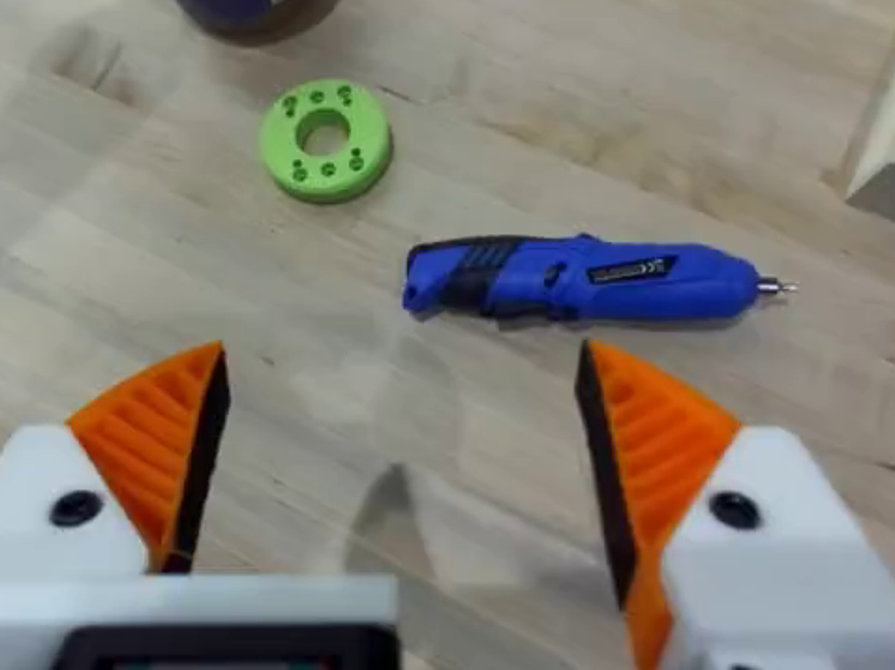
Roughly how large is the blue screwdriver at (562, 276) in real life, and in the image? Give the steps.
True size ≈ 22.3 cm
Edges: (408, 274), (779, 280)
Size in the image = √((779 - 408)² + (280 - 274)²) = 371 px
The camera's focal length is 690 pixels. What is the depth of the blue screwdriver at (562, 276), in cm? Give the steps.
Distance = focal length × true size / size in the image = 690 × 22.3 / 371 = 41.5 cm
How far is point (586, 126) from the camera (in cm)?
46.7
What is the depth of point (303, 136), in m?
0.475
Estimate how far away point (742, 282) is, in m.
0.383
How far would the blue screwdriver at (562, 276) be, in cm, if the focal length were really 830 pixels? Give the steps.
Distance = focal length × true size / size in the image = 830 × 22.3 / 371 = 49.9 cm
